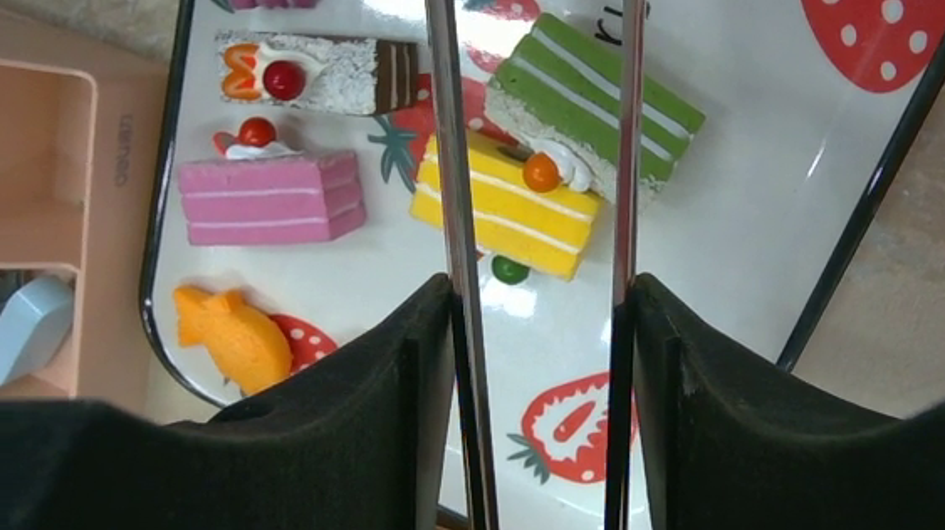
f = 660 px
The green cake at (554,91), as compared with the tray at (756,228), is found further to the left in the image.
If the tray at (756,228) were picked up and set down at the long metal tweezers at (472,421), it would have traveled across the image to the left.
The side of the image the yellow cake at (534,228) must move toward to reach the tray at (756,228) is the right.
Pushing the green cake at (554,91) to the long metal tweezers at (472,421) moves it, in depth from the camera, closer
